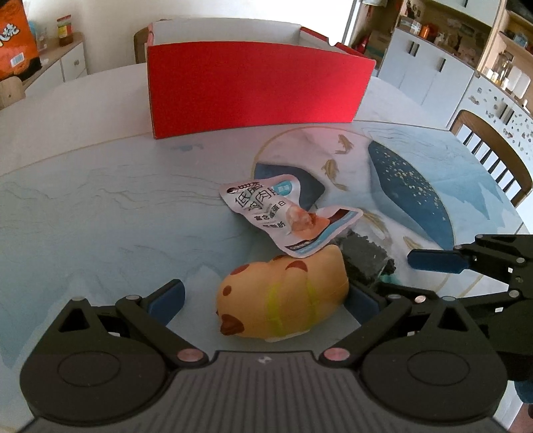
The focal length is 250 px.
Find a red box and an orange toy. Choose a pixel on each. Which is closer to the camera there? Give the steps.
Red box: at (217, 72), depth ≈ 21.2 cm
Orange toy: at (276, 299), depth ≈ 11.8 cm
Compare the depths: 11.8 < 21.2
Answer: orange toy
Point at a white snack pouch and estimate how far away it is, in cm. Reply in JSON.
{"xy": [269, 202], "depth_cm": 19.1}
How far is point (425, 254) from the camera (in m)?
0.179
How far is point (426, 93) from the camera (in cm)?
168.6
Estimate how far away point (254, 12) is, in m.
0.842
